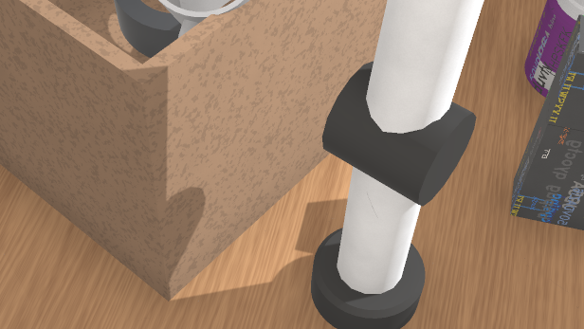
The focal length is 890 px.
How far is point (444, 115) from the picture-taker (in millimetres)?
479

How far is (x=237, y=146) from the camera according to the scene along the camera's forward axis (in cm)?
58.4

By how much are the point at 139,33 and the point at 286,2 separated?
0.772 ft

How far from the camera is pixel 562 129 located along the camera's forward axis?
612 millimetres

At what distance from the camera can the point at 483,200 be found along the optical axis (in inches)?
27.62

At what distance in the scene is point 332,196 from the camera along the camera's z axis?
0.697m

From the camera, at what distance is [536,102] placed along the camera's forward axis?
30.38 inches

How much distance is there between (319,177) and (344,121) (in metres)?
0.220

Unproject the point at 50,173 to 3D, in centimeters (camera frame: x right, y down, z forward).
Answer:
(-17.4, 0.6, 63.3)

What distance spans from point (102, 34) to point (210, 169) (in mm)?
281

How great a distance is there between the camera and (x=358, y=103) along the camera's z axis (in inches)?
19.19

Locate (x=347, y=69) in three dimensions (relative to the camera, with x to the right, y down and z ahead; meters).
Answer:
(0.041, -0.070, 0.660)

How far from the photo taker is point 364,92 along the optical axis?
48.9 centimetres

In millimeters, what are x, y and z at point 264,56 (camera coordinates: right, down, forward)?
(-17, -67, 548)

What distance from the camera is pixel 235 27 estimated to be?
502 millimetres
